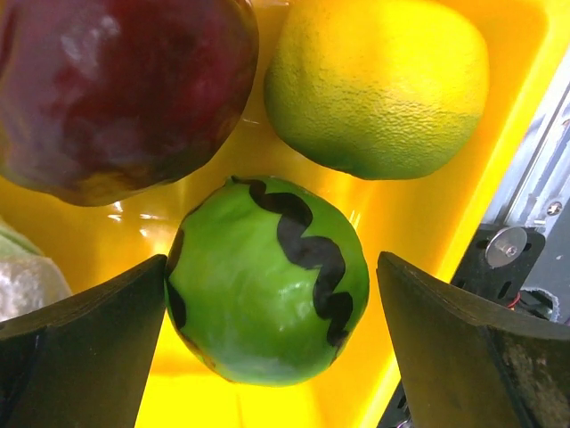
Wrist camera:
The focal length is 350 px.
- Before I do anything, I need to know how wide the green toy at pixel (268,283) is. [mm] Reply in plain English.
- Around 68 mm, I'd say.
